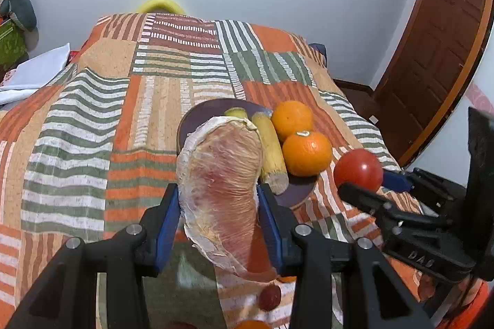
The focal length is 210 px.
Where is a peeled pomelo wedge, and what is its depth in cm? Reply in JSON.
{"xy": [220, 158], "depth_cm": 9.9}
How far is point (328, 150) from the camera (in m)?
0.235
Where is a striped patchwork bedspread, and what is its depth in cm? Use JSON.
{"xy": [76, 161], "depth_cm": 21.2}
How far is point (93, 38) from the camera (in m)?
0.443
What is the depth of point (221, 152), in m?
0.099
